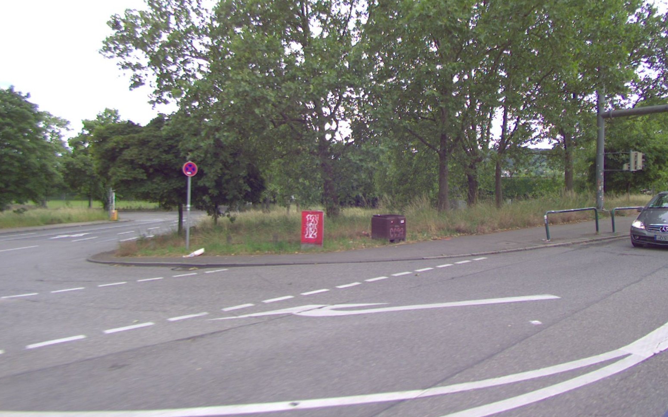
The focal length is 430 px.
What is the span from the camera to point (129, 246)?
14.9 m

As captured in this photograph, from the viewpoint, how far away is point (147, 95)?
16208 millimetres

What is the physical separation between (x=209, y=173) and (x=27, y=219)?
98.9ft

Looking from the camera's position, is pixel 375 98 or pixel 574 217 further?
pixel 574 217

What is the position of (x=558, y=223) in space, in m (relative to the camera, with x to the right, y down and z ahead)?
(9.29, 0.60, 17.41)

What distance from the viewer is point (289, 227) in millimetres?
15160

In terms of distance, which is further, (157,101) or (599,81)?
(599,81)

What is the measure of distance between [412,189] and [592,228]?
12.8m

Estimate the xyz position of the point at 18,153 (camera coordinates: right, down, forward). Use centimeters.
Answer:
(-2680, -458, 3714)

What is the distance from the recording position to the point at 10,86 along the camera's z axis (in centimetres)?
3601

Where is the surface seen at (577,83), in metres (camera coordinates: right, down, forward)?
(11.60, -5.68, 19.62)

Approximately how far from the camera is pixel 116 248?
14.9m

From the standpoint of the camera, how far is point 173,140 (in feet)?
52.4

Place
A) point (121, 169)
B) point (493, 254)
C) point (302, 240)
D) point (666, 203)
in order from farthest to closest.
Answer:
point (121, 169) → point (666, 203) → point (302, 240) → point (493, 254)

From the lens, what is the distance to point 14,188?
118 feet

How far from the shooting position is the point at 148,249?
555 inches

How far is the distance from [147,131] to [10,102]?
2784cm

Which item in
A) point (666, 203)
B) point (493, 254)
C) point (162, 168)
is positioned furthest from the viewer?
point (162, 168)

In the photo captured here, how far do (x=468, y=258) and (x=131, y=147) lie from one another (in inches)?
497

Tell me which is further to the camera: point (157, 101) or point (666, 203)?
point (157, 101)

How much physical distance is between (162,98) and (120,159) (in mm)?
2685

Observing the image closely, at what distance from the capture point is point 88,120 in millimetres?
50546

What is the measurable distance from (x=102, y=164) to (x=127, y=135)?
1587 mm
